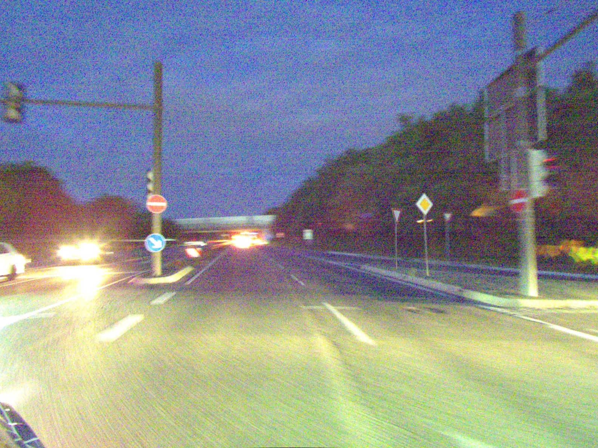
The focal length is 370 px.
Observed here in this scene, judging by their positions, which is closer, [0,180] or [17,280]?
[17,280]

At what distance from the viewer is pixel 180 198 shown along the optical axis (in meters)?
12.6

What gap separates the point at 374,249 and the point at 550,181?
29.9 m

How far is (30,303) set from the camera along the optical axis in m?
8.64

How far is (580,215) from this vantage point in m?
21.5

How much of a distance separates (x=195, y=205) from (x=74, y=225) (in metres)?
49.8

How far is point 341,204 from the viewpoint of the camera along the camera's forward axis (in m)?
45.7

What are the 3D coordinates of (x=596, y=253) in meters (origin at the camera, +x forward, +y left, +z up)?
(21.48, -17.07, -1.64)

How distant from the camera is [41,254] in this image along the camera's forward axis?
37523mm

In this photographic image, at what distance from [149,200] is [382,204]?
28165 millimetres

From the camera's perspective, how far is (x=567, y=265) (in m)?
21.7

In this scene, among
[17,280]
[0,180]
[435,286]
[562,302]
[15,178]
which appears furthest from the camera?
[15,178]

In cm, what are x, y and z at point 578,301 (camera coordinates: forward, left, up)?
(842, -628, -169)

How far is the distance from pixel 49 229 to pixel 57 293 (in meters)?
43.9

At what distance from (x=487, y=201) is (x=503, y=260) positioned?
4322 mm

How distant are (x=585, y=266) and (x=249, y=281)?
19.6 metres

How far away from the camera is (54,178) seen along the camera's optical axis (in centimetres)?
4646

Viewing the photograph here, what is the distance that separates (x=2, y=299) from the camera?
9617 millimetres

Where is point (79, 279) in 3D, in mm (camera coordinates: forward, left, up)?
(14417, 8521, -2081)

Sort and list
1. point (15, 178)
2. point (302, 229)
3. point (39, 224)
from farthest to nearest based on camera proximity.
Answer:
1. point (302, 229)
2. point (39, 224)
3. point (15, 178)

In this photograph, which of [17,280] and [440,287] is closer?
[440,287]

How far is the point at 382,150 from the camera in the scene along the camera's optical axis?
183ft

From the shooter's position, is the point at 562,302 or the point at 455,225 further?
the point at 455,225
